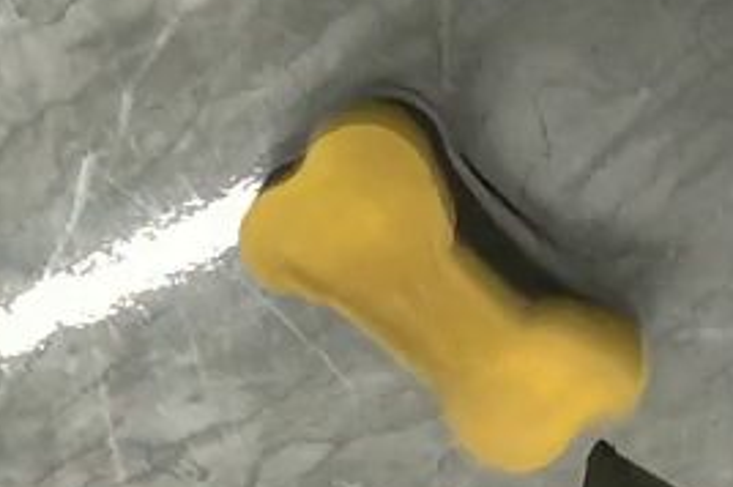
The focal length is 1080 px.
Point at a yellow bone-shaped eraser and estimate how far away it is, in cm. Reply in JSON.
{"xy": [444, 291], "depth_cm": 18.0}
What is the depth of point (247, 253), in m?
0.185
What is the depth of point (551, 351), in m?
0.182
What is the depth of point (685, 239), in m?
0.193
